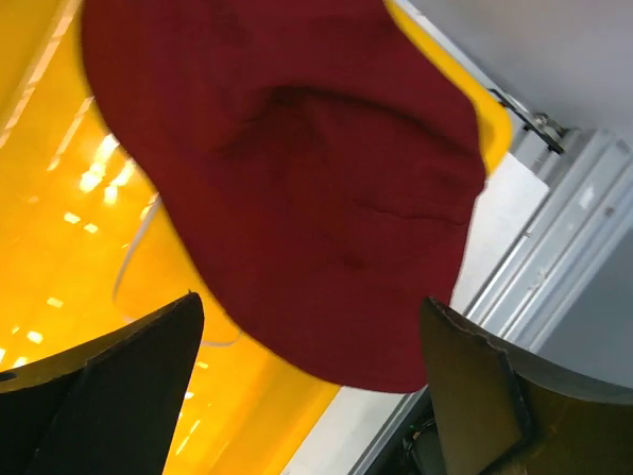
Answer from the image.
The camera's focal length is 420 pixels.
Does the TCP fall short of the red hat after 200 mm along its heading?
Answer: no
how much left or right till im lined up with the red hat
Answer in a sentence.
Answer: To be in line with the red hat, the fingertips should slide 6 mm to the left.
